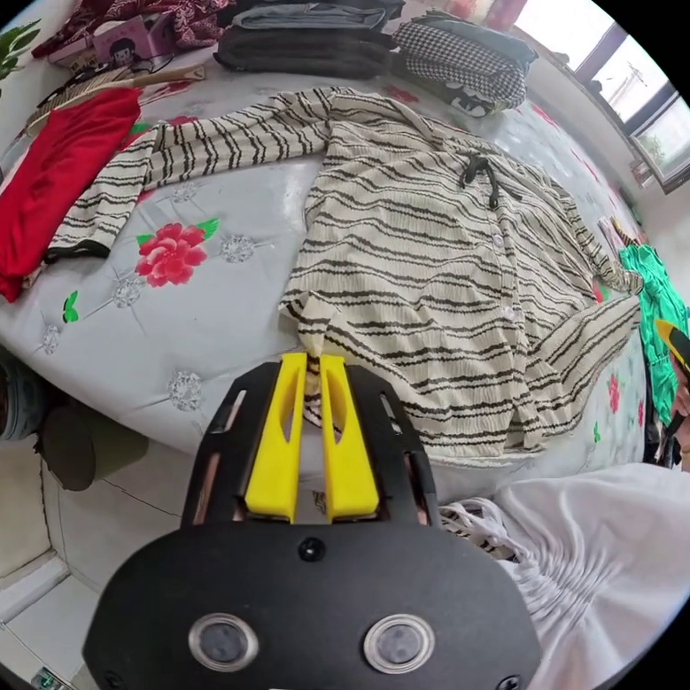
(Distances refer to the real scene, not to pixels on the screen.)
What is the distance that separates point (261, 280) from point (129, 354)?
16.2 centimetres

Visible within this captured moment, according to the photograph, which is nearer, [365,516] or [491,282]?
[365,516]

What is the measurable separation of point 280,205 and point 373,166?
145 mm

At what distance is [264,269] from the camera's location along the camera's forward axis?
24.9cm

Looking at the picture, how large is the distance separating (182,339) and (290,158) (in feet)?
0.926

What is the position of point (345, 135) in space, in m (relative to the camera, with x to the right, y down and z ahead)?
(0.008, -0.300, 0.286)

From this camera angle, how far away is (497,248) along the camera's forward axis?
1.046ft

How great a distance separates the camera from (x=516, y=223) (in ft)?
1.109

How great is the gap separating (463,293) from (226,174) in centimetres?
33.4

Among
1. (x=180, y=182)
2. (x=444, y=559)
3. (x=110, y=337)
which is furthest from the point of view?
(x=180, y=182)

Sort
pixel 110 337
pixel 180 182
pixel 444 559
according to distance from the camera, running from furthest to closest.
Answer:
1. pixel 180 182
2. pixel 110 337
3. pixel 444 559

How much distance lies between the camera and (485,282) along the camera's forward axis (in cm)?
29.7

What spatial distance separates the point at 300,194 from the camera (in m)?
0.280

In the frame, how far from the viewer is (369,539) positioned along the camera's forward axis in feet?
0.155

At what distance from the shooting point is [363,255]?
0.868 ft

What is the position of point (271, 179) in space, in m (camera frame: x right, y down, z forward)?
(-0.091, -0.218, 0.275)

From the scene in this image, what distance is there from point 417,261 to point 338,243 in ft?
0.312

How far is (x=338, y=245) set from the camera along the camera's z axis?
251mm

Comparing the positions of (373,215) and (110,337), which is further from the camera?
(373,215)

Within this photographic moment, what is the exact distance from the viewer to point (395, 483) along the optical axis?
6.6cm

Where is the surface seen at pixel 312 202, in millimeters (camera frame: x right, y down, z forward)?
(-37, -176, 277)

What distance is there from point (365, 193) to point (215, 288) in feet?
0.698

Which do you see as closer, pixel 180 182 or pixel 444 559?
pixel 444 559
